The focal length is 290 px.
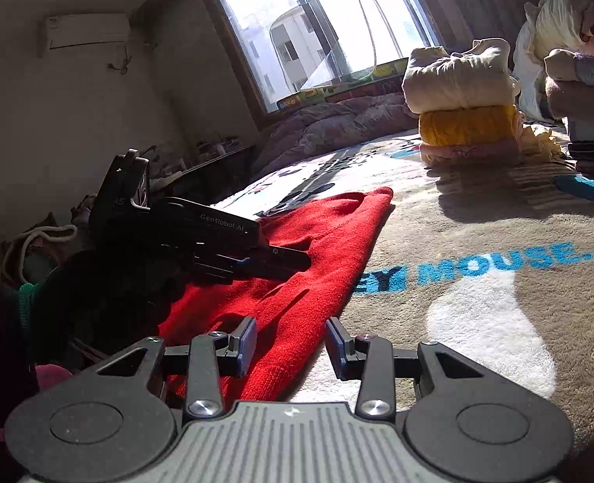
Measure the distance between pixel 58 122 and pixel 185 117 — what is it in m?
1.142

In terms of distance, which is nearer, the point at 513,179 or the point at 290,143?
the point at 513,179

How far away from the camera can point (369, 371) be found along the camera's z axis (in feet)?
0.240

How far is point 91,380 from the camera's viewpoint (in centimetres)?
5.4

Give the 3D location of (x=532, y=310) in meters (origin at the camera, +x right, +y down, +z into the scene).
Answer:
(0.156, 0.043, 0.141)

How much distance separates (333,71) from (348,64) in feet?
0.366

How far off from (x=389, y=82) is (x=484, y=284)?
69.72 inches

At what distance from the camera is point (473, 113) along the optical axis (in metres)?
0.395

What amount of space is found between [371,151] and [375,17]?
115.2cm

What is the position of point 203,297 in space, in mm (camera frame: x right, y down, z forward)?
(-112, 66, 333)

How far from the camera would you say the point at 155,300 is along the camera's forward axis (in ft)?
0.714

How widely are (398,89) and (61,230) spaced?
1.994 metres

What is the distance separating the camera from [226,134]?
7.266 ft

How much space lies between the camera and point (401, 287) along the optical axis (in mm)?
232

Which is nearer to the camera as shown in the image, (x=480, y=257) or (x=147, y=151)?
(x=480, y=257)

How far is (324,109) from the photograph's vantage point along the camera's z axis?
169.0 cm

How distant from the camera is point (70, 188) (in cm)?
144.7

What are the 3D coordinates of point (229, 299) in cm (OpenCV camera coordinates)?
(-7.4, 6.3, 30.8)

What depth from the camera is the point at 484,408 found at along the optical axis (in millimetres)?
48

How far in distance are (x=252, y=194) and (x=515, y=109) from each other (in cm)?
87.8

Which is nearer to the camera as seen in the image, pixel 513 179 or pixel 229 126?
pixel 513 179

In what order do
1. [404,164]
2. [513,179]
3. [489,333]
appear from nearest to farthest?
[489,333] → [513,179] → [404,164]

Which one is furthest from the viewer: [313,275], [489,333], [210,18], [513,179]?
[210,18]
